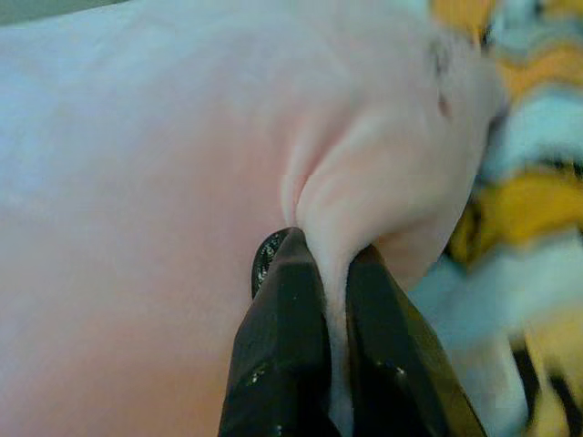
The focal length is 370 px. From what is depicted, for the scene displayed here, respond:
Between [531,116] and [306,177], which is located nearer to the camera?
[306,177]

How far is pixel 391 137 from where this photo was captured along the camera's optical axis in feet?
0.367

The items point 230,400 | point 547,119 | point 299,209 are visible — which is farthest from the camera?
point 547,119

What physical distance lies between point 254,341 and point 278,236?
0.044 m

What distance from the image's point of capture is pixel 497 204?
0.223 meters

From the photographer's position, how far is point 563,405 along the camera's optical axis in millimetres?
142

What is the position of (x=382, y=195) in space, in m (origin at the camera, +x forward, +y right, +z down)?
(0.090, 0.022, -0.005)

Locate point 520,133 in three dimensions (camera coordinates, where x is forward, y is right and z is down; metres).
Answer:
(0.258, 0.161, -0.059)

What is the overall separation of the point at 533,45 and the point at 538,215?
0.197 metres

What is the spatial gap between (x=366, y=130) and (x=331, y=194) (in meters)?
0.035

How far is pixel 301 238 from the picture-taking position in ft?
0.270

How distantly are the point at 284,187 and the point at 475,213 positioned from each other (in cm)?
16.5

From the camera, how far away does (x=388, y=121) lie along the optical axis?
11.9 cm

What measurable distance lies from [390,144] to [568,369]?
0.119m

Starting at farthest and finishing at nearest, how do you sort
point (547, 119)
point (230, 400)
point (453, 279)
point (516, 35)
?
point (516, 35) > point (547, 119) > point (453, 279) > point (230, 400)

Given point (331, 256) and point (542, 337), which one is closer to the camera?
point (331, 256)

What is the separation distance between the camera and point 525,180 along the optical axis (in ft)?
0.753

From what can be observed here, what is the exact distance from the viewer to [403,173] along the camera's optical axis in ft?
0.334

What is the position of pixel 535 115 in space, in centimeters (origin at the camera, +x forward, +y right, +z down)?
(26.6, 17.6, -7.4)

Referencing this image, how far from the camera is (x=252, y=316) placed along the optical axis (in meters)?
0.067

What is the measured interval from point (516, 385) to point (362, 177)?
0.123 meters

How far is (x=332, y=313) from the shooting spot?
0.227 ft
